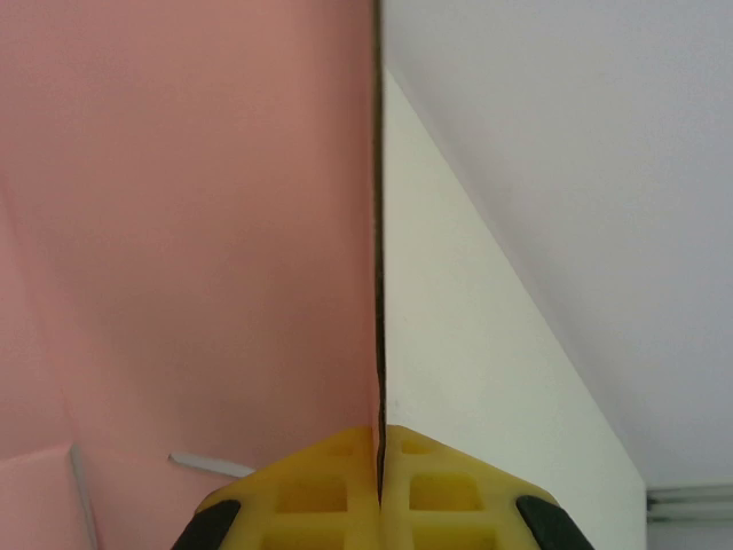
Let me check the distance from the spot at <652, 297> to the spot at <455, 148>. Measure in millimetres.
252 mm

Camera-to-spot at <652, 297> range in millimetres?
445 mm

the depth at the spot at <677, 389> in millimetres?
467 mm

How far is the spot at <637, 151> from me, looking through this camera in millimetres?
399 mm

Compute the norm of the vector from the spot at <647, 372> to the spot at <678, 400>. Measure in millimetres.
41 mm

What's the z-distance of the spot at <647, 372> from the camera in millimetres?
476 mm

